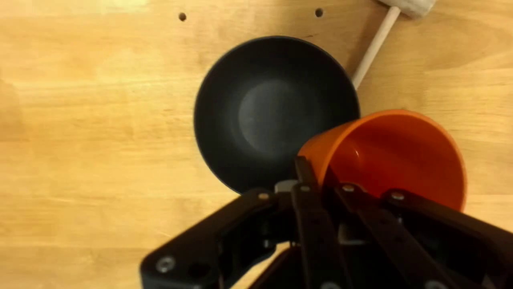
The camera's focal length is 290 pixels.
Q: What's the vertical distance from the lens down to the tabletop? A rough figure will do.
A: It's 0.37 m up.
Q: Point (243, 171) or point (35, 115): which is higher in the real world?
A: Point (243, 171) is higher.
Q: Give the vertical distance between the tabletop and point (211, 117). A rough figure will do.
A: It's 0.04 m up.
